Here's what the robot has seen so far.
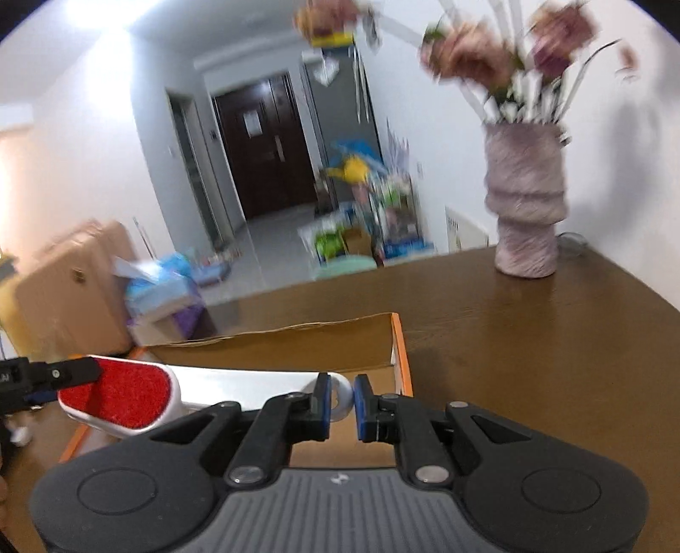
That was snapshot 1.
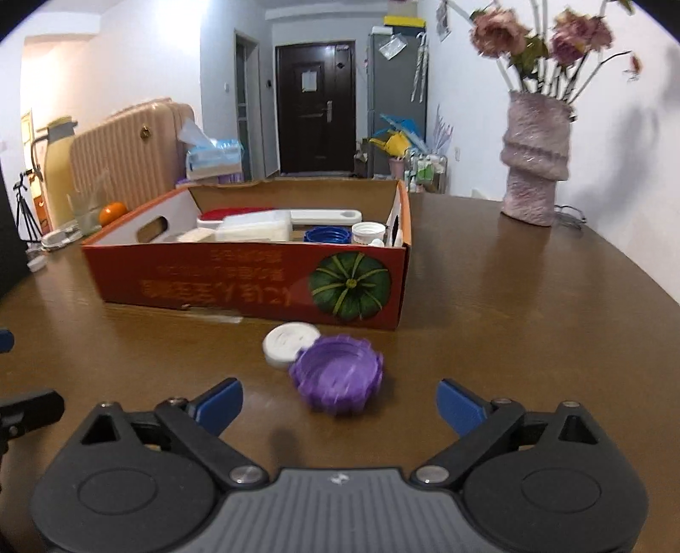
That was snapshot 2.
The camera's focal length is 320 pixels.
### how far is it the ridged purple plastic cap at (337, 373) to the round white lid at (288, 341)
5.6 cm.

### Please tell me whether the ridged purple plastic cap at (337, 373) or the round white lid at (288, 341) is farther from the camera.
The round white lid.

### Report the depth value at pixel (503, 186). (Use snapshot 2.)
104.8 cm.

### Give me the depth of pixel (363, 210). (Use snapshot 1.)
244.1 cm.

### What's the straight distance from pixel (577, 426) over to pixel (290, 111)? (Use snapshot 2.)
496.3 cm.

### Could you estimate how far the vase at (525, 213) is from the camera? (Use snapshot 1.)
37.1 cm.

